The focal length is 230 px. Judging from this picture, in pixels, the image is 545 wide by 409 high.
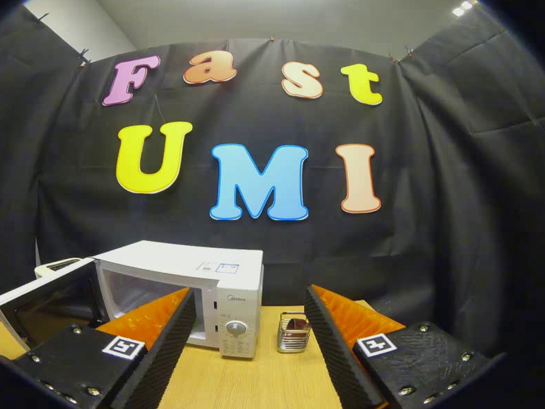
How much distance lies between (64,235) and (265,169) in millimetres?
937

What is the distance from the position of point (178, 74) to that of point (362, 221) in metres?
1.04

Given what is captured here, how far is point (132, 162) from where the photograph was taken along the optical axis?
0.71 meters

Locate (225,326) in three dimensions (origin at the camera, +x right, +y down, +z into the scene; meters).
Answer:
(-0.085, 0.275, 0.371)

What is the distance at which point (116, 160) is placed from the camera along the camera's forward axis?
70.5 centimetres

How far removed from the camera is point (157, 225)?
726 mm

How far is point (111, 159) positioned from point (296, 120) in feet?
2.50

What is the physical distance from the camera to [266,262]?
2.499 feet

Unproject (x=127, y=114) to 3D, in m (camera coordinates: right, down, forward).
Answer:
(-0.605, -0.435, 0.719)

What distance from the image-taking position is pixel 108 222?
69.6 cm

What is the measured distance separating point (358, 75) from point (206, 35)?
1763 mm

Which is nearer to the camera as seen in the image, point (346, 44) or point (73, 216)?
point (73, 216)

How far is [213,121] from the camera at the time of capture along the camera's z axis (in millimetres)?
768

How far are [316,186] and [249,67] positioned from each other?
2.155ft

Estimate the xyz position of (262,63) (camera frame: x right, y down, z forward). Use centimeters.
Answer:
(-2.8, -71.3, 80.7)

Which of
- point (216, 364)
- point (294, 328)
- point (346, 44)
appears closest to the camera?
point (216, 364)

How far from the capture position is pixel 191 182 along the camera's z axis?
748mm

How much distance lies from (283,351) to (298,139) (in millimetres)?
776

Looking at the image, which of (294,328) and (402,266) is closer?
(294,328)

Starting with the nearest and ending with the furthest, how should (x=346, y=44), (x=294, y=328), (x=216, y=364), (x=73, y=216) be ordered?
(x=216, y=364) < (x=294, y=328) < (x=73, y=216) < (x=346, y=44)

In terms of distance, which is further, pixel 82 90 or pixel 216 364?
pixel 82 90

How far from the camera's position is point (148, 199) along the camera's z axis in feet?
2.38

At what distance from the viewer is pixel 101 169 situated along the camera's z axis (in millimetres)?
694
